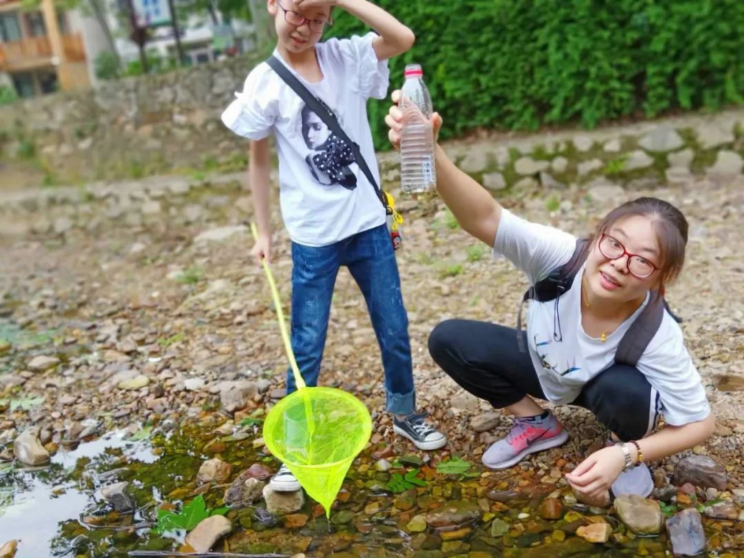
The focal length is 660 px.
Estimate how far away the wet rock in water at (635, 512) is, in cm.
203.5
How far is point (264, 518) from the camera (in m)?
2.221
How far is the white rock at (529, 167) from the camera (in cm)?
571.9
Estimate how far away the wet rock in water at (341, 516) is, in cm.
219.7
